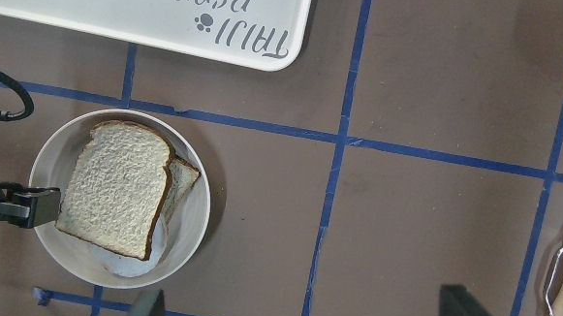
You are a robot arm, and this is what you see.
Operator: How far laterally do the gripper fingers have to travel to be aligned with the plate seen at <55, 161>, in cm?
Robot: left: 24.7 cm
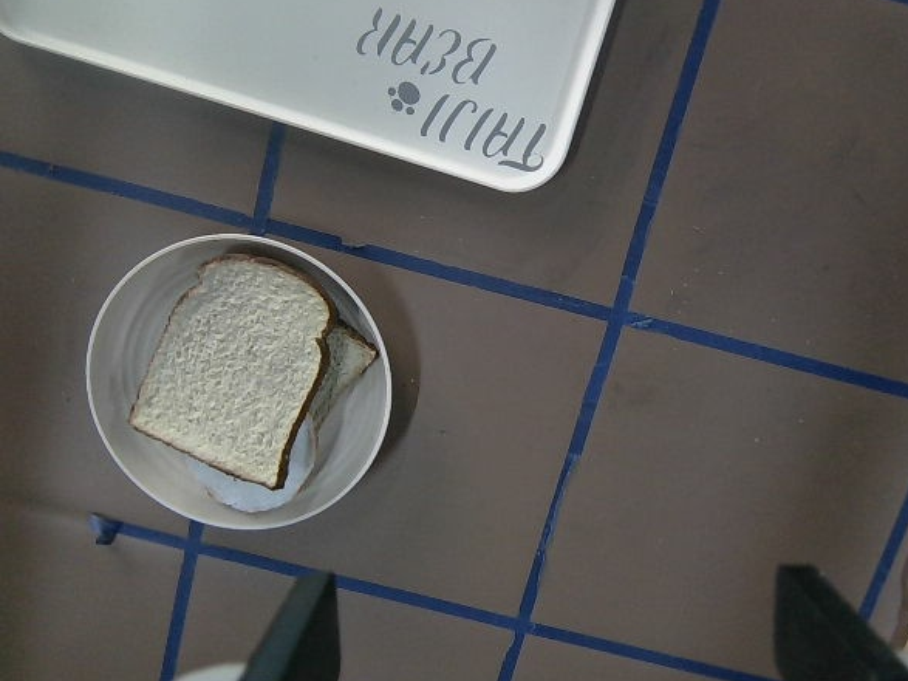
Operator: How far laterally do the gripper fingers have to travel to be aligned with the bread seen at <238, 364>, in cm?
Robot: left: 17.9 cm
